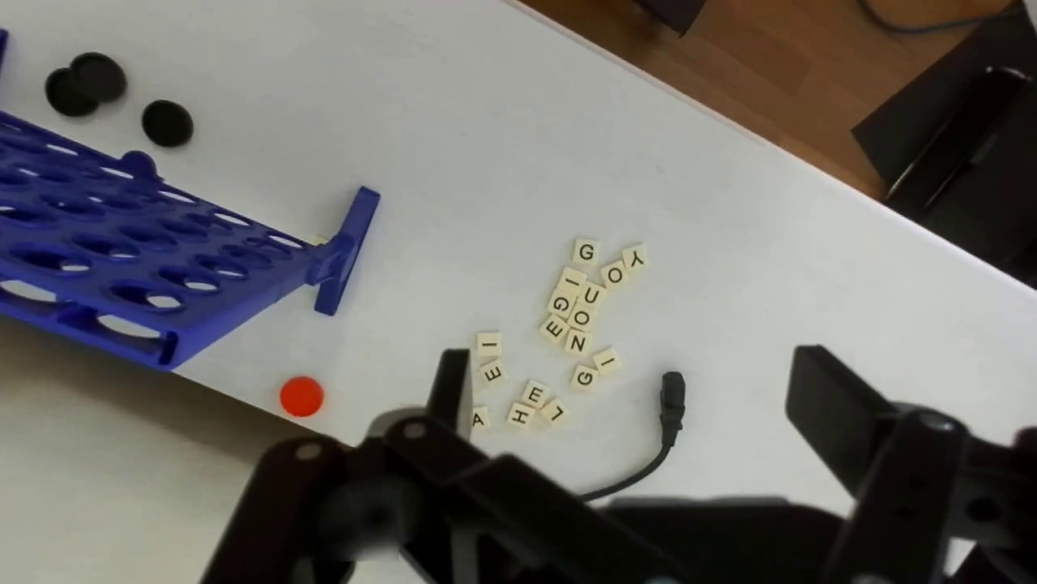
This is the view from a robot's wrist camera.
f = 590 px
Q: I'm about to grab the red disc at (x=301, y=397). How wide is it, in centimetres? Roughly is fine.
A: ~3 centimetres
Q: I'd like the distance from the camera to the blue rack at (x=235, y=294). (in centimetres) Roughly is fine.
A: ~28 centimetres
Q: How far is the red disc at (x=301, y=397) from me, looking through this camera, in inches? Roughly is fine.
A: ~18 inches
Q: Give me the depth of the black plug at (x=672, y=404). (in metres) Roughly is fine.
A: ~0.47 metres
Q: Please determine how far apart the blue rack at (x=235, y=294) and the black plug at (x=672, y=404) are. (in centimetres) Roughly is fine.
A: ~33 centimetres
